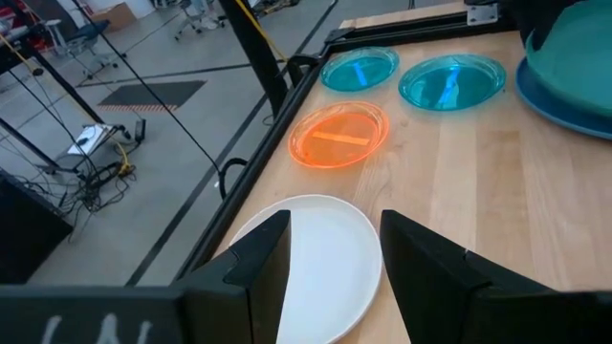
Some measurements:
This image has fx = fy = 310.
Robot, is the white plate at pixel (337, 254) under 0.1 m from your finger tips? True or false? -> false
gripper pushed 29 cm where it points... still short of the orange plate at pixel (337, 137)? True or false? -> true
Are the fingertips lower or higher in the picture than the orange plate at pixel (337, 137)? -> lower
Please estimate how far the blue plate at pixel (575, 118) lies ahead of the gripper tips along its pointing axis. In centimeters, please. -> 26.5
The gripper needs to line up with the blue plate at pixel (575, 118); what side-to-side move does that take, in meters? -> 0.302 right
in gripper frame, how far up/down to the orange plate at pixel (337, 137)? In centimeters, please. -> 5.7 down
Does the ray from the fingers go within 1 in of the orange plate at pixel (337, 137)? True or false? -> false
